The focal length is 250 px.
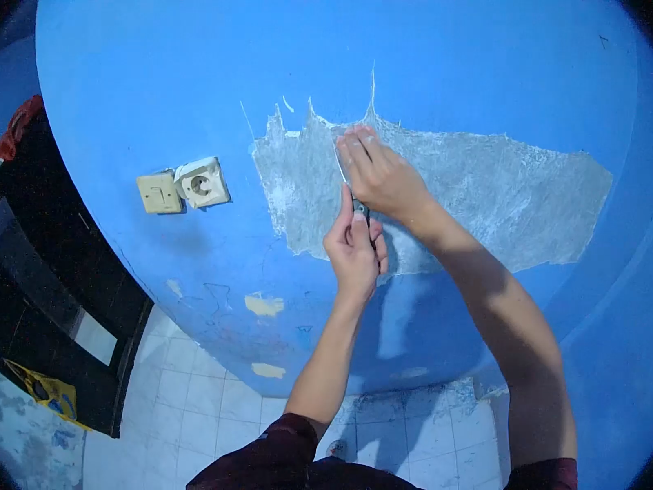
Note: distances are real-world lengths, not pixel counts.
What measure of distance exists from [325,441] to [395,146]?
1.510m

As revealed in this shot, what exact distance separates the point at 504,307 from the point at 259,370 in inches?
39.22

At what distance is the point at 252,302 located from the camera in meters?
0.610

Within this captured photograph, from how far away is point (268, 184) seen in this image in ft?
1.268

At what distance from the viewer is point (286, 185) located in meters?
0.391

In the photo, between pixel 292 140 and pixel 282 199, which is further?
pixel 282 199

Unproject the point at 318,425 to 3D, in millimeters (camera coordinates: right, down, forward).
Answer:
(-11, 279, 314)

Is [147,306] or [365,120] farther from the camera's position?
[147,306]

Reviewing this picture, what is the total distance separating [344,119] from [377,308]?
19.02 inches

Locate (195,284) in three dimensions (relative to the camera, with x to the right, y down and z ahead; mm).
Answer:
(-328, 97, 564)

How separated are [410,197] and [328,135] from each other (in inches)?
5.73

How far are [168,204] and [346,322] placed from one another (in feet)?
1.177

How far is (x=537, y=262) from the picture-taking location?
557mm

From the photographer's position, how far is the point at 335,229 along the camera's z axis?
32.0cm

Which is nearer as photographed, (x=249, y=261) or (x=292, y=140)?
(x=292, y=140)

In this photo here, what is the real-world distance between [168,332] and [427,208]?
2.168m

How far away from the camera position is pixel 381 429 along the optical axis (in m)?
1.173

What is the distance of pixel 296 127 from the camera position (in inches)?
12.82

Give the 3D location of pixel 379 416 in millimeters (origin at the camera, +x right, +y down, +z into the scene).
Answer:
(323, 1031, 1237)

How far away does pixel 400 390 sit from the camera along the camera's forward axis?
4.329 feet

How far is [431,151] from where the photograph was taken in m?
0.350

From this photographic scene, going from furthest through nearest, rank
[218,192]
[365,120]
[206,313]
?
[206,313] → [218,192] → [365,120]

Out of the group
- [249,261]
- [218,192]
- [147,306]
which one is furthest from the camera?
[147,306]
